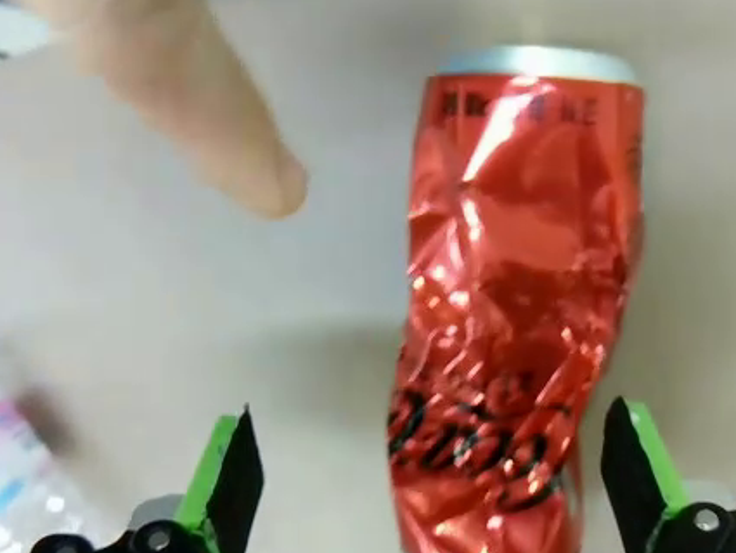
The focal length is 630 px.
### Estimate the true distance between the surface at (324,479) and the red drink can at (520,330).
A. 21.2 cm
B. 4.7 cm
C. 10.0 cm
C

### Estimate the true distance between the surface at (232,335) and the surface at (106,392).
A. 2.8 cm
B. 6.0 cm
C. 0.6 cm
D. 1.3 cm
B

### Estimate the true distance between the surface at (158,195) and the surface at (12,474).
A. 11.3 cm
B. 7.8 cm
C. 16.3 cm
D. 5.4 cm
A

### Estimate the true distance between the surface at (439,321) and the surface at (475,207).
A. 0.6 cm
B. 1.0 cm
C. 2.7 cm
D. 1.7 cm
C

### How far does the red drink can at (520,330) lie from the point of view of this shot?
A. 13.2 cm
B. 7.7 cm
A

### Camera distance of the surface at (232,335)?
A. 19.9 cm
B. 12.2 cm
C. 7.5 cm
A

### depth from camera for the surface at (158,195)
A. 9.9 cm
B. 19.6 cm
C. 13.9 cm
B

